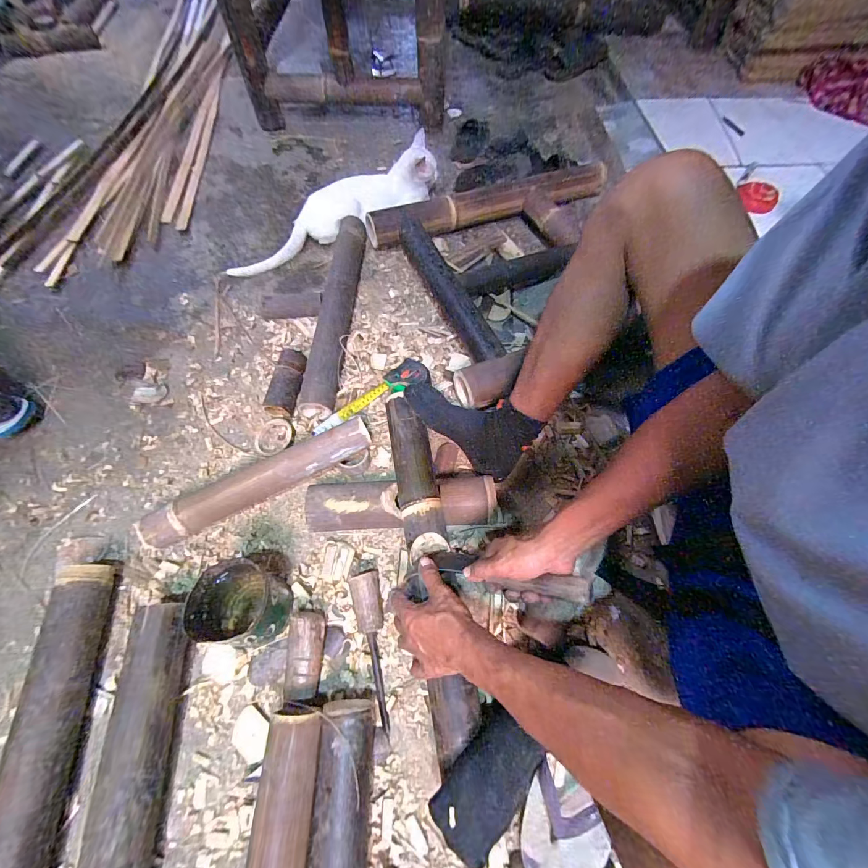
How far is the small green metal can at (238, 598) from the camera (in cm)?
51.8
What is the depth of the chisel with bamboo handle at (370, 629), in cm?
53.1
